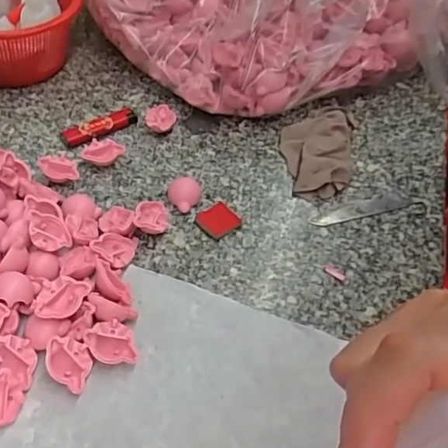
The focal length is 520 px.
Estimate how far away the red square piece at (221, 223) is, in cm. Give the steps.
Opposite edges: (201, 230), (234, 211)
Actual size ≈ 3.1 cm
Size in pixels = √((234 - 201)² + (230 - 211)²) = 38 px
Depth = focal length × actual size / size in pixels = 520 × 3.1 / 38 = 42.4 cm
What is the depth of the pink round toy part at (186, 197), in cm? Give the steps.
Opposite edges: (184, 176), (184, 213)
Actual size ≈ 3.1 cm
Size in pixels = 213 - 176 = 37 px
Depth = focal length × actual size / size in pixels = 520 × 3.1 / 37 = 43.6 cm
